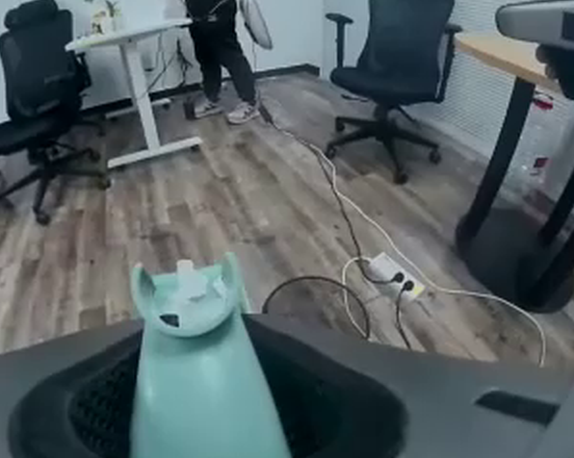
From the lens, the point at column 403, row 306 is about 996mm away.
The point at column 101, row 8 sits 1323mm from the camera.
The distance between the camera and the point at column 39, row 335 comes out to 751mm.
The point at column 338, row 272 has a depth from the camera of 1083mm.
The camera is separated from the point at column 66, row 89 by 1078mm.
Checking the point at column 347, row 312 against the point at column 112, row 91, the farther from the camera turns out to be the point at column 112, row 91.
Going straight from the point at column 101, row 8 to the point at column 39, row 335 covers 2024mm.
